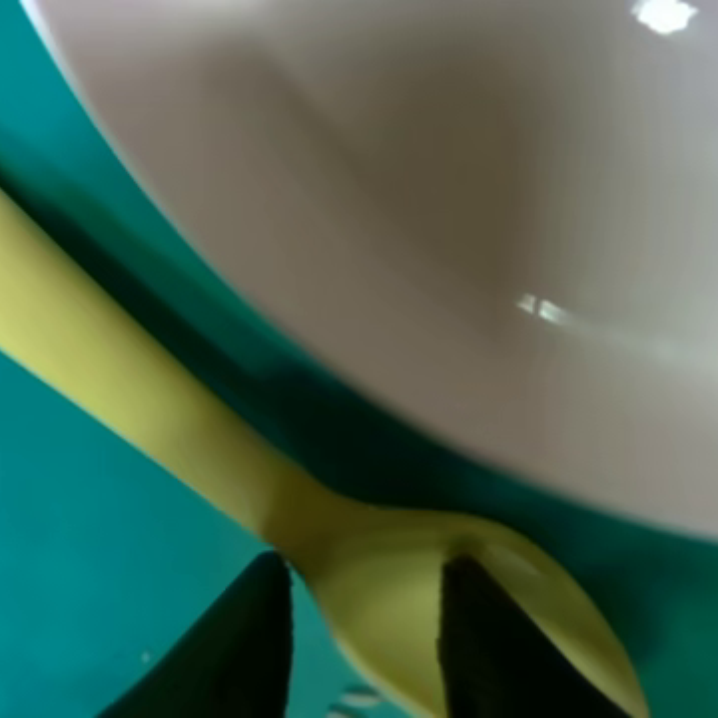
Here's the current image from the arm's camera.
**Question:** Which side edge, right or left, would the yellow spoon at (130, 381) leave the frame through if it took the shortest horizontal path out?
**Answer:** Left.

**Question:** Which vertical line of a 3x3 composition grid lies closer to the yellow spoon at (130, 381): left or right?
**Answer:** Left.

